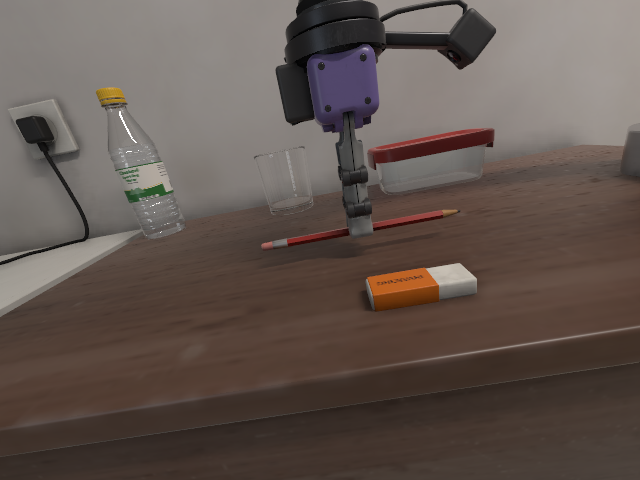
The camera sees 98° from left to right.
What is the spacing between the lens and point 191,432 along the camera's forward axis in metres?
0.157

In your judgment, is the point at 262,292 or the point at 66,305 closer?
the point at 262,292

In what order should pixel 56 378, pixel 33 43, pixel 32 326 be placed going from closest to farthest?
1. pixel 56 378
2. pixel 32 326
3. pixel 33 43

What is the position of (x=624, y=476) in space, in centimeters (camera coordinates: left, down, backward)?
(-19.4, 15.1, -17.7)

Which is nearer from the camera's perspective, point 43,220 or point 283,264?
point 283,264

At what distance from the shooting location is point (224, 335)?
0.172 metres

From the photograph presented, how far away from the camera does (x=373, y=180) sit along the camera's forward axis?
525 mm

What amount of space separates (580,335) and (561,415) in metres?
0.068

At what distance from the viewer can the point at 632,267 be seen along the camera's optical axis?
0.159 m

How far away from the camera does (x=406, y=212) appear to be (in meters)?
0.327

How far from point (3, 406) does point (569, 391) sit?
0.308 m

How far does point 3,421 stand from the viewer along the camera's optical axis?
0.461ft

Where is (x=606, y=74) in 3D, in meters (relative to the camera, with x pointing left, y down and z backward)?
(-0.483, -0.279, -0.467)

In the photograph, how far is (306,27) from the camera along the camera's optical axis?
0.167 metres

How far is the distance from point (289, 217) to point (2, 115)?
0.540 meters

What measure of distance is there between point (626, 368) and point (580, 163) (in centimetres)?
35.4

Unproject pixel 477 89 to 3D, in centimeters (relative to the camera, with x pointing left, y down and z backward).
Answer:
(-26.9, -25.7, -47.2)

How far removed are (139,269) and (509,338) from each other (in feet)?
1.156

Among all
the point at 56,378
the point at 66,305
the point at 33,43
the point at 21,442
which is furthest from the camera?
the point at 33,43

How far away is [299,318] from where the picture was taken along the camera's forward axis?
0.174 m

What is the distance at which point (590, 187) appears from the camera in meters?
0.289

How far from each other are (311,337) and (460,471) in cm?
13.0

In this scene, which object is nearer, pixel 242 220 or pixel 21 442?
pixel 21 442
